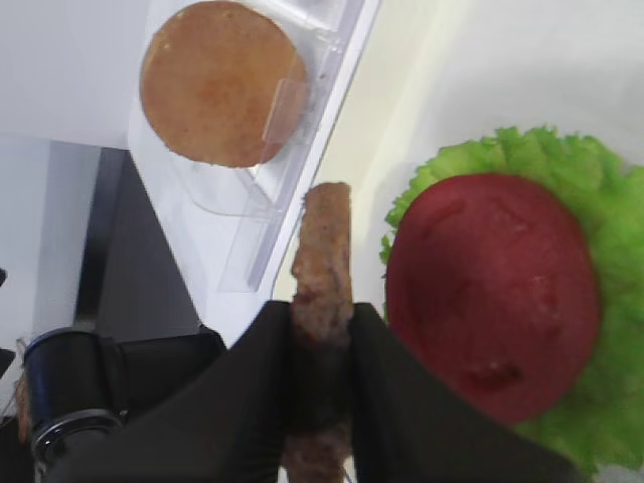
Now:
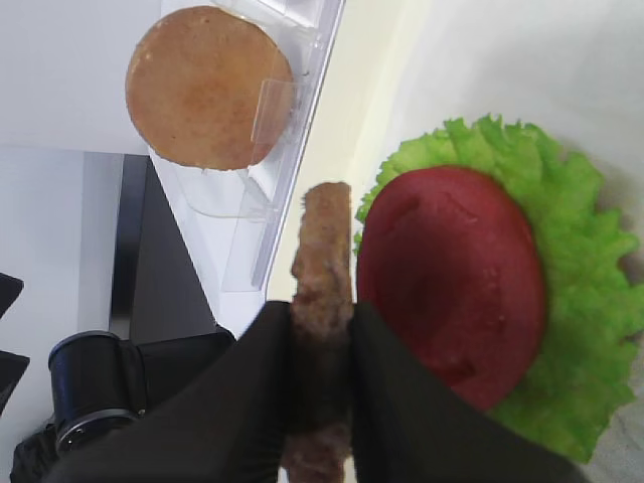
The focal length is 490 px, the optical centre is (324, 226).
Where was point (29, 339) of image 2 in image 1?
out of view
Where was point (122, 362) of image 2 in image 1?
[103, 361]
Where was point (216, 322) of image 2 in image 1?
[201, 322]
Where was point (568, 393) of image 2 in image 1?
[617, 400]
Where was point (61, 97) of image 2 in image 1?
[40, 83]
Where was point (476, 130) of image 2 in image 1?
[530, 139]
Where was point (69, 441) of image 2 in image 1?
[47, 441]
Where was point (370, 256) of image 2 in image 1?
[404, 260]
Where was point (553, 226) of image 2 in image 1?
[611, 237]
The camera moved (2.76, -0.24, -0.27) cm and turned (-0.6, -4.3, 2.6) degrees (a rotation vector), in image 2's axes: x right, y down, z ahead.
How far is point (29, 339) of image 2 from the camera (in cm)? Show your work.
Same point in image 1: out of view, so can't triangulate
Depth ≈ 138.5 cm
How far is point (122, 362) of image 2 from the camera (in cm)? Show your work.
Same point in image 1: (103, 361)
Lens distortion: small
Without the rotation = (103, 361) rotated by (0.6, 4.3, -2.6) degrees = (152, 360)
Disparity in x = 152 - 122 = 30 px
Pixels from centre = 152 - 324 = -172 px
Depth = (focal length * move right - pixels from centre * move ahead) / disparity = (490 * 2.76 - (-172) * (-0.27)) / 30 = (1352.4 - 46.44) / 30 = 1305.96 / 30 = 43.5 cm
